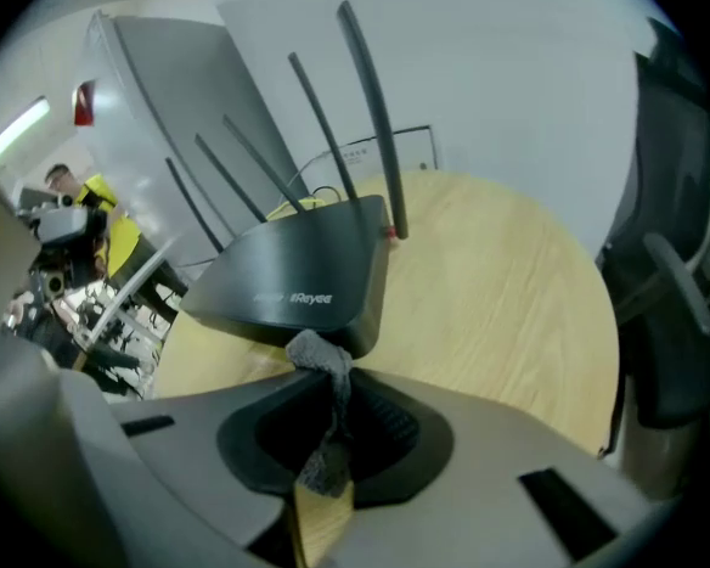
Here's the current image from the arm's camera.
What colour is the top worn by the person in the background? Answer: Yellow and black
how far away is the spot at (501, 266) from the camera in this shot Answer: around 13.8 cm
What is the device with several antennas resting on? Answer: A round wooden table
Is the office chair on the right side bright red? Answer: No, it's black
